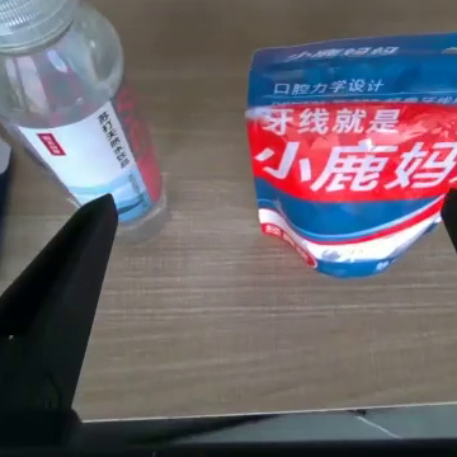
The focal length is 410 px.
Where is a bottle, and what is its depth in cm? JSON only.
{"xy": [45, 48], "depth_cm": 14.3}
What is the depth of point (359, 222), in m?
0.241
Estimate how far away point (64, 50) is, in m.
0.147
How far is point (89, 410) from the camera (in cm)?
27.4
